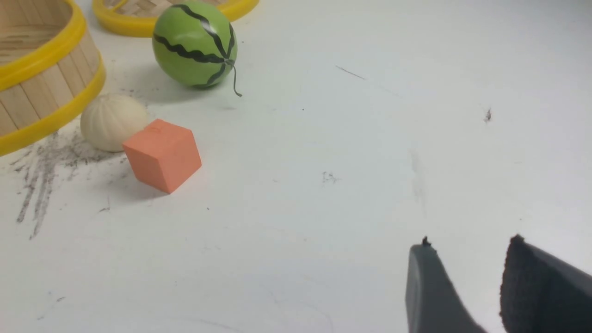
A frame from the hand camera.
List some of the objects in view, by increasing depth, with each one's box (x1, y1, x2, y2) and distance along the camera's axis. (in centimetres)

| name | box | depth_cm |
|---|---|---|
| orange cube block | [123, 119, 202, 194] | 28.9 |
| yellow bamboo steamer basket | [0, 0, 105, 156] | 35.1 |
| green toy watermelon | [152, 1, 241, 96] | 36.1 |

